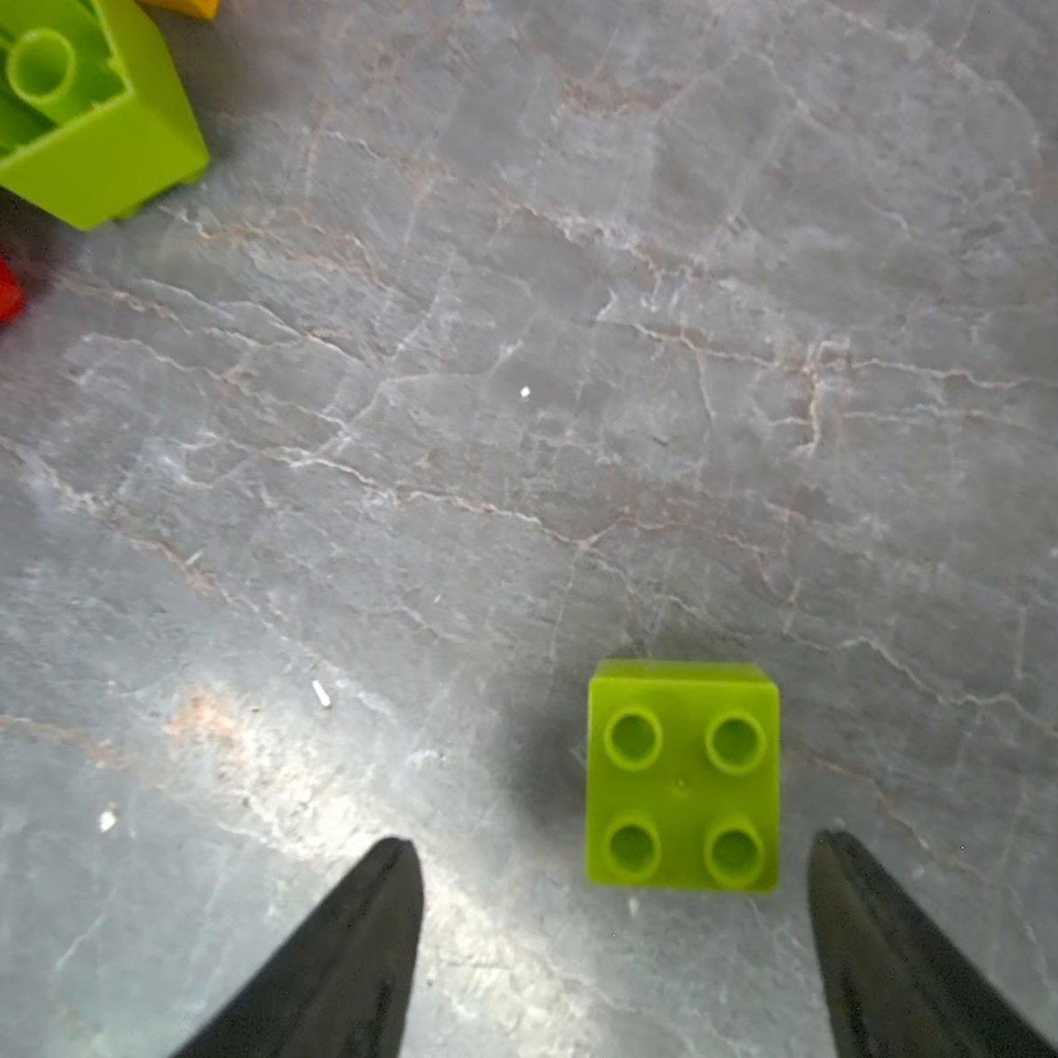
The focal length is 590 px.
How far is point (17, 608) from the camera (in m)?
0.129
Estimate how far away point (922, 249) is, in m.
0.118
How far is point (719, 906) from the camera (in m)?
0.116
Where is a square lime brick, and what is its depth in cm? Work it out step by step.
Position in the image: (685, 733)
Edge pixels: (588, 772), (779, 778)
Size in the image = √((779 - 588)² + (778 - 772)²) = 191 px
True size ≈ 3.2 cm
Depth = focal length · true size / size in the image = 590 · 3.2 / 191 = 9.9 cm
